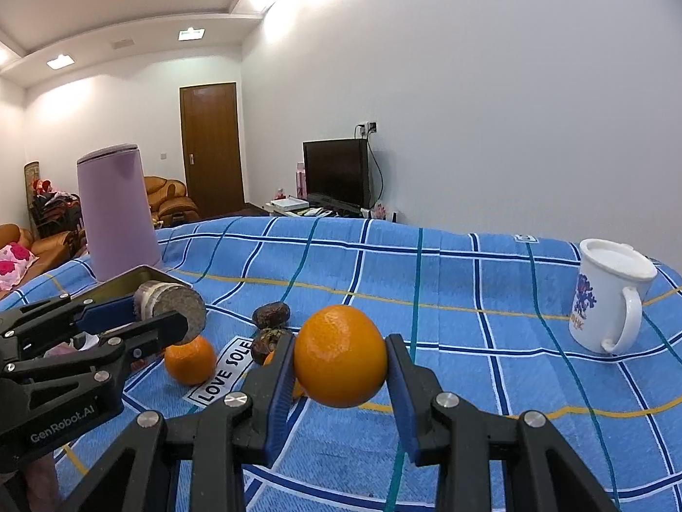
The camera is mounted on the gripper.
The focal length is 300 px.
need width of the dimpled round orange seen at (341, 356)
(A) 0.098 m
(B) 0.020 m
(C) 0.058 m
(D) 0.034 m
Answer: (D) 0.034 m
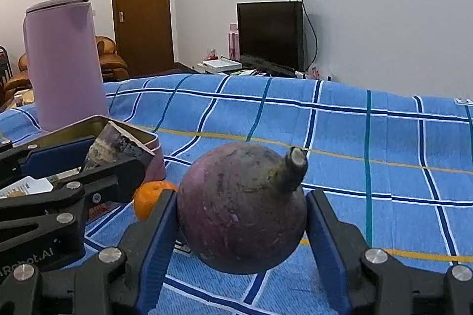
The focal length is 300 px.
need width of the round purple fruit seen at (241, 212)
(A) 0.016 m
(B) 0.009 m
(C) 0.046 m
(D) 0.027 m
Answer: (C) 0.046 m
